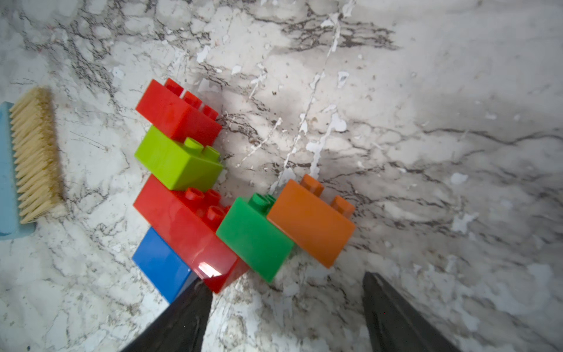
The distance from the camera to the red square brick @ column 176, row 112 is 10 cm.
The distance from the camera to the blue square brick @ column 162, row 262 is 9 cm.
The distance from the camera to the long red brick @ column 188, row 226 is 9 cm.
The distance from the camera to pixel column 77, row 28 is 18 cm.
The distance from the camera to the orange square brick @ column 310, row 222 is 8 cm.
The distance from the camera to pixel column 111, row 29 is 17 cm.
